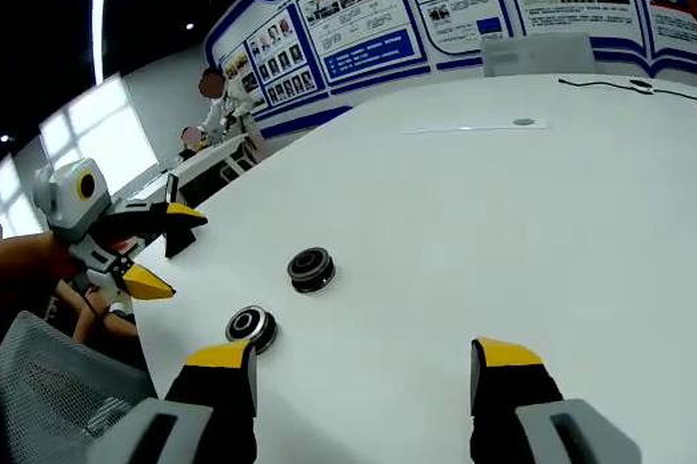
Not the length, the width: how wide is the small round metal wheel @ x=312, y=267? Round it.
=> Roughly 4 cm.
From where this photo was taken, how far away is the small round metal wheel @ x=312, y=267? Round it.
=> Roughly 24 cm.
